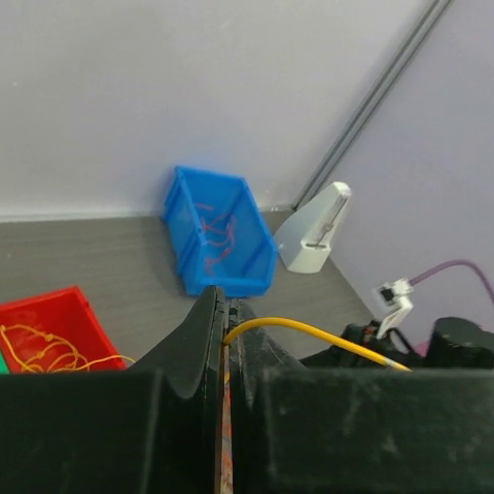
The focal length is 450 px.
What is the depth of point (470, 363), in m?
0.459
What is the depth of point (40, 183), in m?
0.727
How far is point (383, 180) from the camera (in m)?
0.987
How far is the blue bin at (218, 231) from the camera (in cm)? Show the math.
Actual size ≈ 18.5 cm
Opposite edges: (170, 232), (269, 232)
Size in the image = 269 - 170 = 99 px
Distance from the camera = focal length · actual size / size in the image = 450 · 18.5 / 99 = 84.1 cm
